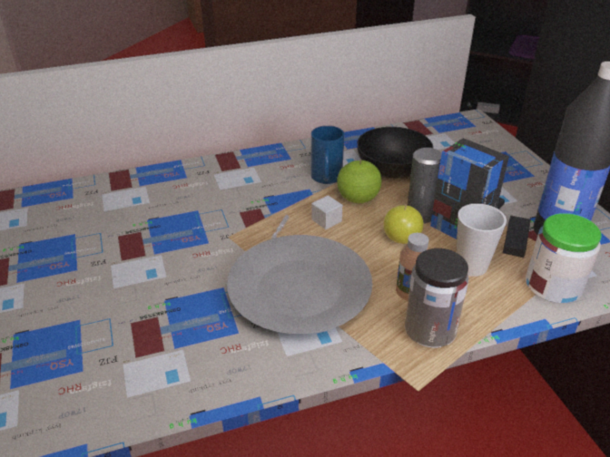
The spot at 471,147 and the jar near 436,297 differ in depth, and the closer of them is the jar near 436,297.
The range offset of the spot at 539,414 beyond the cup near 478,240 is 645 mm.
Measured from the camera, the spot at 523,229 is 1065 mm away.
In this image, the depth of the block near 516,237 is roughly 1049 mm.
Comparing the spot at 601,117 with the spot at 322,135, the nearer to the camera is the spot at 601,117.
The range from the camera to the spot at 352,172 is 1115 mm.
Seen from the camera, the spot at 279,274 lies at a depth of 995 mm.
